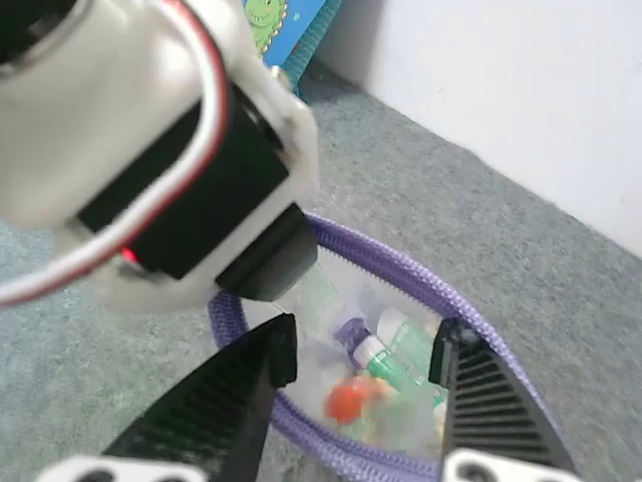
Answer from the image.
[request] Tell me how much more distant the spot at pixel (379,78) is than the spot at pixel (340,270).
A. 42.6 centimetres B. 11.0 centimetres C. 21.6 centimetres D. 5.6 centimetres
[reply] C
